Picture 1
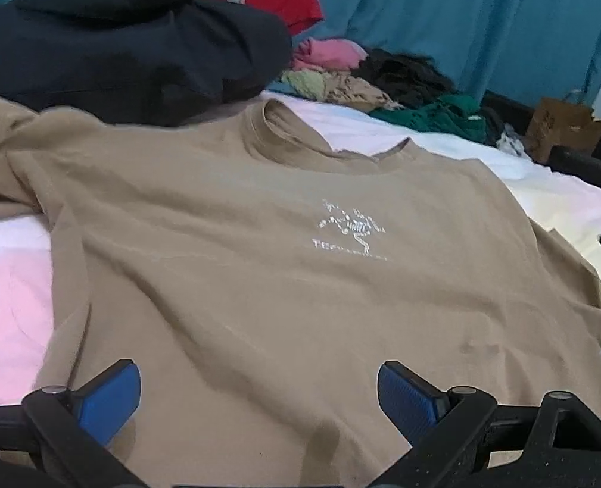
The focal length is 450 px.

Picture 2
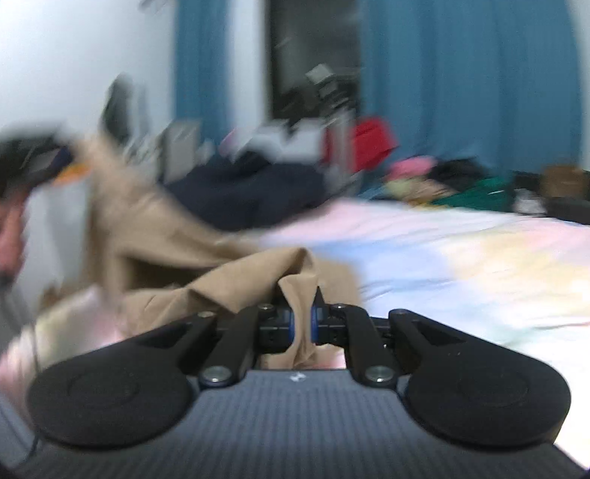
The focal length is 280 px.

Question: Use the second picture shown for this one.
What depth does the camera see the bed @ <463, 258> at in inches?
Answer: ~19.1 inches.

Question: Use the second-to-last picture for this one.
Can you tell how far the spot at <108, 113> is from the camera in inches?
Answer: ~14.6 inches.

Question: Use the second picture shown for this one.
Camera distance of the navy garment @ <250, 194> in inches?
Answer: ~24.3 inches.

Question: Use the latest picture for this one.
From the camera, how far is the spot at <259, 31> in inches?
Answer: ~67.5 inches.

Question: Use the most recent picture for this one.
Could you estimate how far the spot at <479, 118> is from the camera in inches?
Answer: ~53.9 inches.

